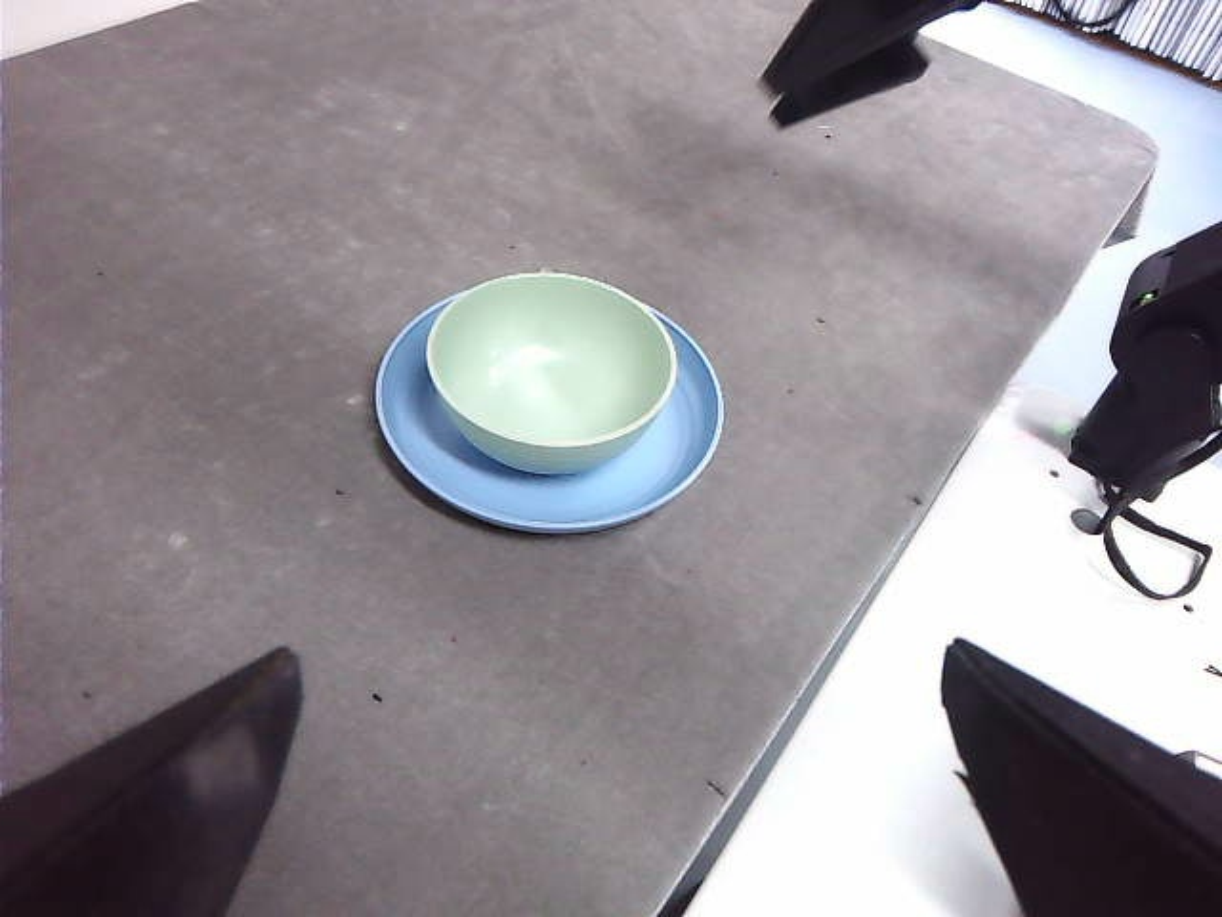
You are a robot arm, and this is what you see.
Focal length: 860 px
Operator: How distant is the blue plate at (642, 478) from the green bowl at (554, 367)?
1) 0.094 m
2) 0.252 m
3) 0.153 m
Robot: 1) 0.094 m
Operator: Do you know how wide the green bowl at (554, 367) is?
1) 0.237 m
2) 0.134 m
Robot: 2) 0.134 m
Operator: At what distance from the camera does the blue plate at (642, 478) appear?
1) 0.234 m
2) 0.053 m
3) 0.111 m
4) 0.492 m
Robot: 4) 0.492 m
